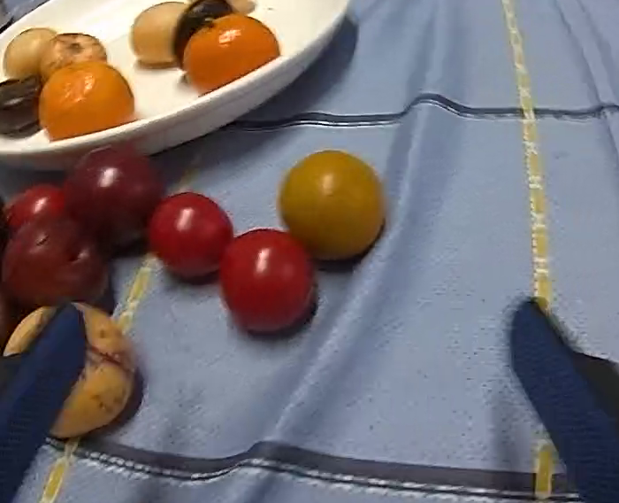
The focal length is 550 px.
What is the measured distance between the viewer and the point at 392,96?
25.4 cm

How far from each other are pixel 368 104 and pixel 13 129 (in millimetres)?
197

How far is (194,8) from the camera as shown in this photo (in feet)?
0.834

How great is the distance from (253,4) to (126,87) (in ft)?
0.465

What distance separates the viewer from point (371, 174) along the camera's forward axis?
185mm

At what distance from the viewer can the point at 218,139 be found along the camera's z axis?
257 mm

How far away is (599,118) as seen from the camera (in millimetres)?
219

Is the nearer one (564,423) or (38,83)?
(564,423)

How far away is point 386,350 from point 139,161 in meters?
0.117

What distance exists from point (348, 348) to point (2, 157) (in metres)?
0.179

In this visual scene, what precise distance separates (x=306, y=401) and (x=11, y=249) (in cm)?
11.8

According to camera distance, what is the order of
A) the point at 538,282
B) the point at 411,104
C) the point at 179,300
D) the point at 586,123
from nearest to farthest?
the point at 538,282 → the point at 179,300 → the point at 586,123 → the point at 411,104

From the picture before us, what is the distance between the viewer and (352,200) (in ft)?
0.585

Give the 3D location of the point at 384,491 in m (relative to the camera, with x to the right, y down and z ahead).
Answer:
(0.021, 0.068, 0.142)

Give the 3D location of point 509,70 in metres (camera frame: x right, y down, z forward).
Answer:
(0.104, -0.090, 0.255)

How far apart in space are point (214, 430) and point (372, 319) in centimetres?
6.3

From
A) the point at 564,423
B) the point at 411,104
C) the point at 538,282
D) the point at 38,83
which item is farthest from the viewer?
the point at 38,83

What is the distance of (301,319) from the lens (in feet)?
0.605

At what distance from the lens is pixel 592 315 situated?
162 mm

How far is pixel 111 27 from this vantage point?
14.24 inches

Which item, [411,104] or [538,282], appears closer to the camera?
[538,282]

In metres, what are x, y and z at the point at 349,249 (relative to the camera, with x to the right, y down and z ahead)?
(0.014, -0.001, 0.185)

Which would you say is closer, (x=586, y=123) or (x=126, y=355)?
(x=126, y=355)
